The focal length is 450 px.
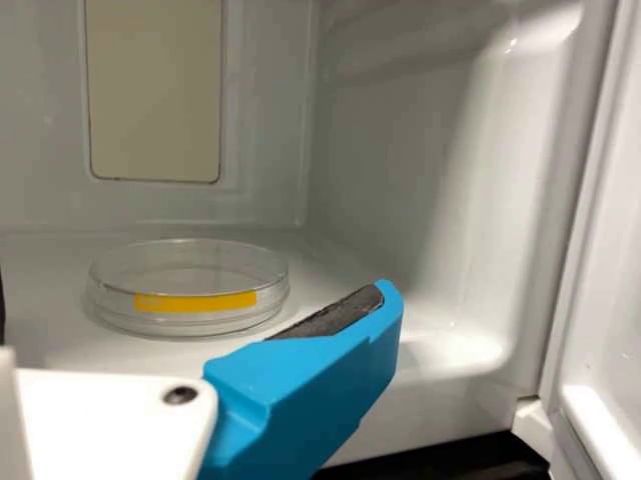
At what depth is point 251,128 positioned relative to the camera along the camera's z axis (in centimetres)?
36.8

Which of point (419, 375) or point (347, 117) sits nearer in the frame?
point (419, 375)

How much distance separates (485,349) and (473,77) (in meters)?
0.115

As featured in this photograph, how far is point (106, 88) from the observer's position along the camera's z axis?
330 millimetres

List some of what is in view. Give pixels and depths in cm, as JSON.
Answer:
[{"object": "dish", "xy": [191, 318], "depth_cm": 17.4}]

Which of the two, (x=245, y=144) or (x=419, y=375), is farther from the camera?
(x=245, y=144)

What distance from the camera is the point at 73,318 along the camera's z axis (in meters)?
0.189

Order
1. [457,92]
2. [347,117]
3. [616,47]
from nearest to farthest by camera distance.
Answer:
[616,47] → [457,92] → [347,117]

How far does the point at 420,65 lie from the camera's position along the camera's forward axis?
23.5cm

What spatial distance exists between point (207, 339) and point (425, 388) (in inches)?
3.26

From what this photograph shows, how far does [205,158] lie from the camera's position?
36.5 centimetres

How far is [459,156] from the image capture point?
20.4cm

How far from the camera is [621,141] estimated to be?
148mm

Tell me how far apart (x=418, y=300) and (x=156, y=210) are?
0.767 ft

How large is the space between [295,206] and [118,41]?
0.180 meters

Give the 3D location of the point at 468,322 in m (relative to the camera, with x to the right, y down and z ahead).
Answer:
(0.063, 0.035, 0.192)

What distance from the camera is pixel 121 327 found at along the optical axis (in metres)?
0.180

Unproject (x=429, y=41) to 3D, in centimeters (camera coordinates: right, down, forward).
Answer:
(5.5, -9.9, 22.8)
